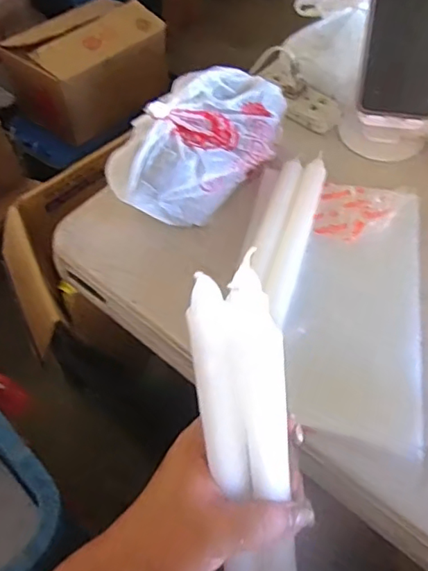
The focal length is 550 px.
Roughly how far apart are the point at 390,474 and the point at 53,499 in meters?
0.312

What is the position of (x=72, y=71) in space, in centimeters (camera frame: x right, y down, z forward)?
(-34.3, -51.9, 128.0)

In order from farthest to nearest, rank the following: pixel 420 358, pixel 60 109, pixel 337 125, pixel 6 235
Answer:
pixel 60 109
pixel 6 235
pixel 337 125
pixel 420 358

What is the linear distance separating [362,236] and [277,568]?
0.281 meters

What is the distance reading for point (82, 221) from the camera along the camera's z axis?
0.540 metres

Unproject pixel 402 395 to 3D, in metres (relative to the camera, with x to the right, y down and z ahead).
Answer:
(0.142, 0.081, 0.421)

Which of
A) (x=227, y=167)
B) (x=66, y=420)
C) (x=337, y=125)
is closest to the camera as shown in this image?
(x=227, y=167)

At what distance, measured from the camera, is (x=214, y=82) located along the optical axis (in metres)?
0.527

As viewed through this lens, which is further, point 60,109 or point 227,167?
point 60,109

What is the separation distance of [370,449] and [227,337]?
193mm

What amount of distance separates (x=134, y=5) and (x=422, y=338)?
1.338 metres

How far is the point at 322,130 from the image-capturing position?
606mm

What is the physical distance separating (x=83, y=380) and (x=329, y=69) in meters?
0.746

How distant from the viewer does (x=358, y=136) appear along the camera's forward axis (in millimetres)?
601

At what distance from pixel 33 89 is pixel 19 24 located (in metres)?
0.500

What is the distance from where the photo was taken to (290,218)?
50.1 centimetres

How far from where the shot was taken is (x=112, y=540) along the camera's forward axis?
33.4 cm

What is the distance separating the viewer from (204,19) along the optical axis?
7.115 ft

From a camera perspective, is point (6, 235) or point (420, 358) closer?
point (420, 358)

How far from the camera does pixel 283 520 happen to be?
30.4 centimetres

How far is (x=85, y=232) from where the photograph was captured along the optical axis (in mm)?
537

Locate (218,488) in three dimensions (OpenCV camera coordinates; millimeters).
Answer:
(3, 108, 310)

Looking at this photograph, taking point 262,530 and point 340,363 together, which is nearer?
point 262,530
